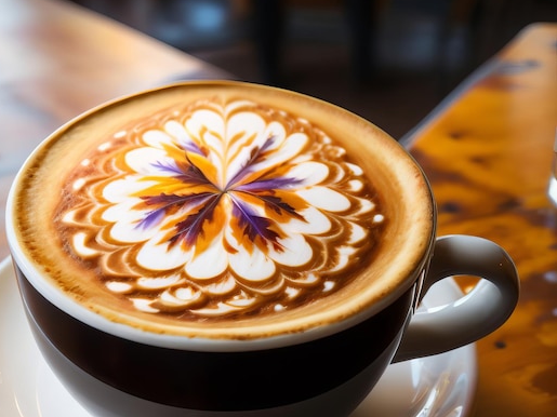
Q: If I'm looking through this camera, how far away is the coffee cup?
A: 318 mm
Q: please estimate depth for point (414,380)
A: 373 mm
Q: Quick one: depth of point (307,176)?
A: 351 mm
